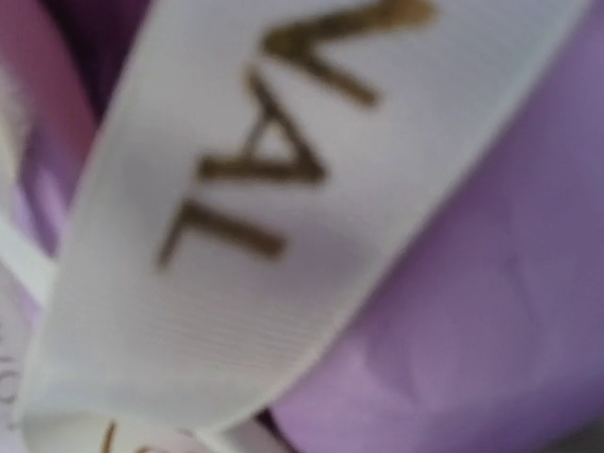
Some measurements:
> Tell me how far into the scene pixel <505, 256> sits, measured from the camera. Round it. Reply in plain English.
It's roughly 6cm from the lens.
> How far does pixel <600, 142> lie from the point of view of this shot? Round it. Reply in plain English.
About 5cm.
> How far is pixel <600, 142> away from pixel <505, 256>? Round it. Reply in plain English.
About 2cm apart.
